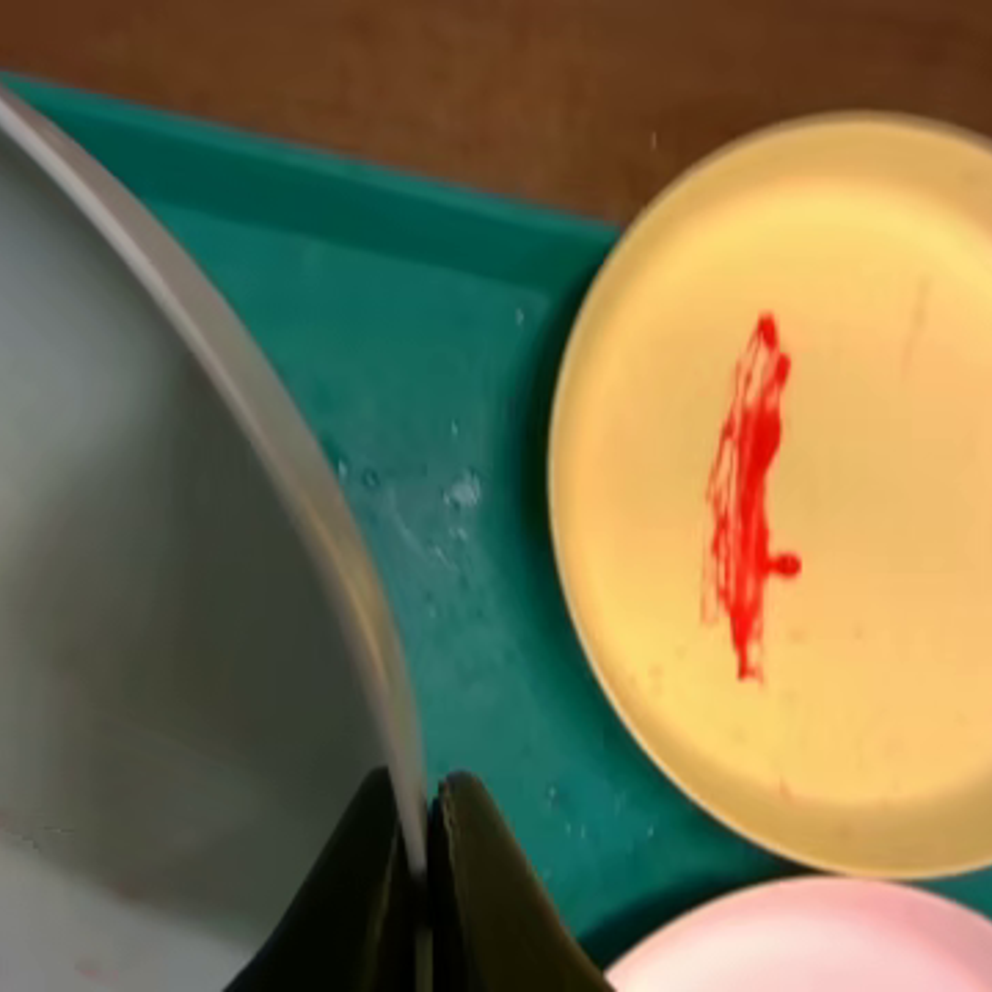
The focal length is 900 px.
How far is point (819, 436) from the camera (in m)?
0.243
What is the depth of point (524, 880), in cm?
6.9
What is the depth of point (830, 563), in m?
0.239
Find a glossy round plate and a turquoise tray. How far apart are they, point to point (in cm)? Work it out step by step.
Glossy round plate: at (883, 456), depth ≈ 24.8 cm
Turquoise tray: at (400, 279), depth ≈ 23.7 cm
Offset across the image ≈ 14.2 cm
Depth offset = 24.8 - 23.7 = 1.1 cm
Total distance = √(offset across the image² + depth offset²) = √(14.2² + 1.1²) = 14.2 cm
